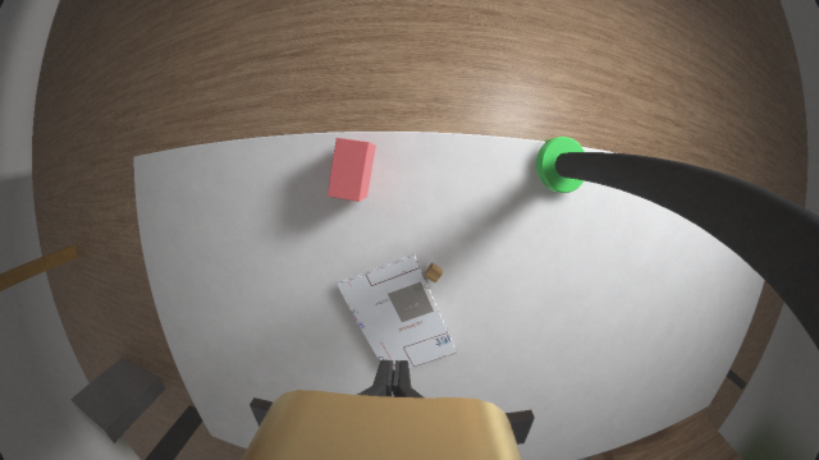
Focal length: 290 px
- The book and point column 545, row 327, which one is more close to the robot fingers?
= book
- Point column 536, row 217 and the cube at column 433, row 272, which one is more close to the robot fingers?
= cube at column 433, row 272
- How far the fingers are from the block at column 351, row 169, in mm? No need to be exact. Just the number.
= 282
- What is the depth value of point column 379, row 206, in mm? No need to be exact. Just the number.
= 445
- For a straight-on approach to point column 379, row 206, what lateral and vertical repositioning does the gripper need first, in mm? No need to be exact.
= left by 45; up by 48
